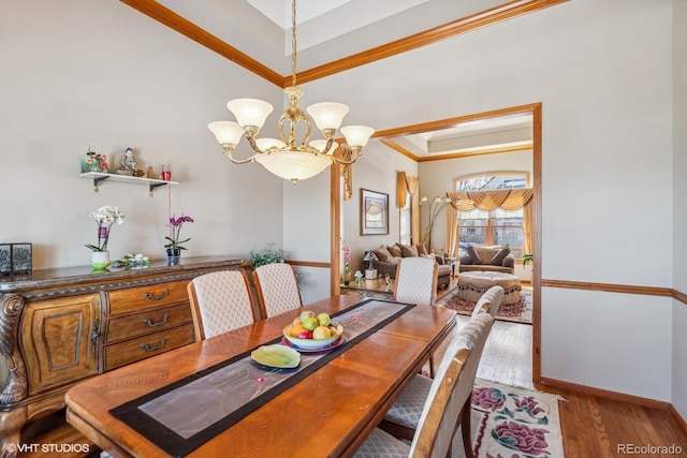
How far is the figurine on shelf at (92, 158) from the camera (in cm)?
235.0
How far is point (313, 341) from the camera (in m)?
1.514
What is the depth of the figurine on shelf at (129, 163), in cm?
255.7
